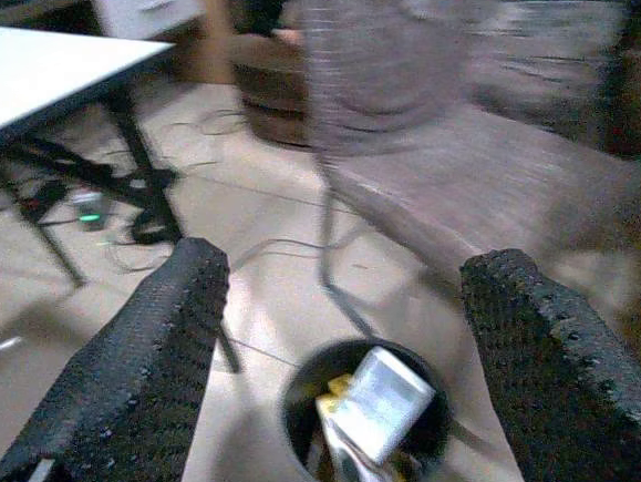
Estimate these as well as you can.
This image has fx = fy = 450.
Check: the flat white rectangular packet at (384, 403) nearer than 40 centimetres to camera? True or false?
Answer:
False
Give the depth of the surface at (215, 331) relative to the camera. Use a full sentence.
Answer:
The surface at (215, 331) is at a depth of 9.4 centimetres.
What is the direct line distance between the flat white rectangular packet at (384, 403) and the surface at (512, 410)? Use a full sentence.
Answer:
The actual distance between the flat white rectangular packet at (384, 403) and the surface at (512, 410) is close to 61.4 centimetres.
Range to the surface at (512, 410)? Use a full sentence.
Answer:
The distance from the camera to the surface at (512, 410) is 8.4 centimetres.
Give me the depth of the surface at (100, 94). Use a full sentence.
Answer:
Looking through the camera, the surface at (100, 94) is about 49.2 centimetres away.
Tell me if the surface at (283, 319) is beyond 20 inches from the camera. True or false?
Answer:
True
